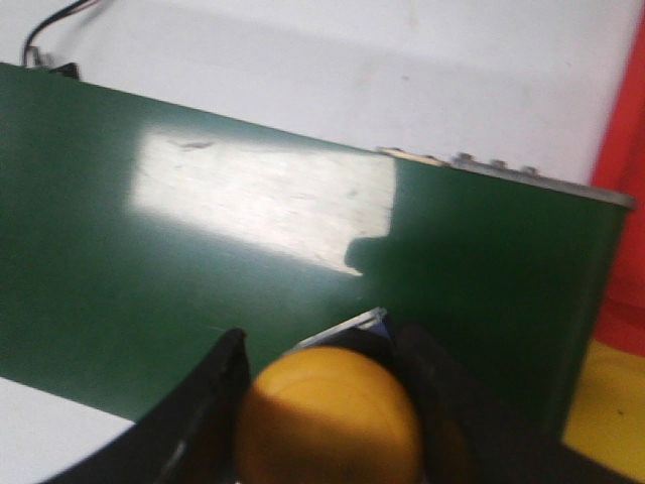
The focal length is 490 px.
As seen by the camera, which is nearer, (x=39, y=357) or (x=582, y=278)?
(x=582, y=278)

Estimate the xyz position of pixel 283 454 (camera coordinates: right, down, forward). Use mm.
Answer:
(-6, 38, 84)

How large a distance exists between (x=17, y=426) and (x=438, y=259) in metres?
0.289

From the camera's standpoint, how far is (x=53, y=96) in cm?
24.5

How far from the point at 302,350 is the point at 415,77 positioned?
0.233m

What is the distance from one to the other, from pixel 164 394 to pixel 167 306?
41mm

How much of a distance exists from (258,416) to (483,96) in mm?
248

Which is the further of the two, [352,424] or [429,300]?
[429,300]

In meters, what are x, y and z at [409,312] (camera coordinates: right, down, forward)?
(0.039, 0.036, 0.216)

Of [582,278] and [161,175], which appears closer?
[582,278]

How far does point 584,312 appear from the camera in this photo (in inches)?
8.14

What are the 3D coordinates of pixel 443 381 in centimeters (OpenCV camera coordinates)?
(2.2, 2.6, 8.6)

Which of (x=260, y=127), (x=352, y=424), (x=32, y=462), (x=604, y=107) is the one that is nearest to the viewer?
(x=352, y=424)

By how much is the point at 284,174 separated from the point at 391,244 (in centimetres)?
5.8

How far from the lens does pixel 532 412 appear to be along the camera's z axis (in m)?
0.207

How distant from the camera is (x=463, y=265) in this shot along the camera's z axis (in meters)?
0.214

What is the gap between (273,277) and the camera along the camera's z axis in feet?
0.740

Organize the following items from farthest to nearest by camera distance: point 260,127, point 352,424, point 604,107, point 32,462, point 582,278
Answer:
point 32,462
point 604,107
point 260,127
point 582,278
point 352,424

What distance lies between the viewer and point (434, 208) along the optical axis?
21.6 centimetres

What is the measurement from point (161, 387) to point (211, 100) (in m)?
0.172

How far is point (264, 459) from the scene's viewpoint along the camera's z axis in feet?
0.281

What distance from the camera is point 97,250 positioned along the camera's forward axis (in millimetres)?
239

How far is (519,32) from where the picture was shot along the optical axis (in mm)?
285
